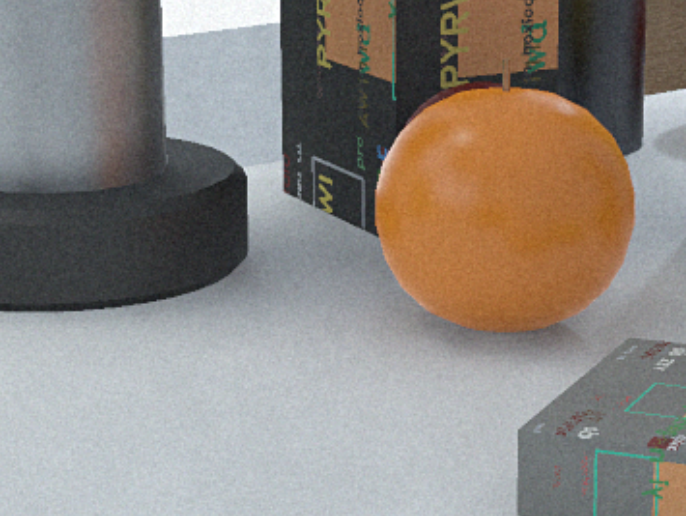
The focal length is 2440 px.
Estimate depth: the spot at [659, 346]. I need it in mm. 691 mm
Estimate depth: the spot at [186, 192]. I need it in mm. 838 mm
Estimate depth: the spot at [62, 515]. I need it in mm. 637 mm
Estimate depth: the spot at [601, 480]. I need it in mm. 617 mm
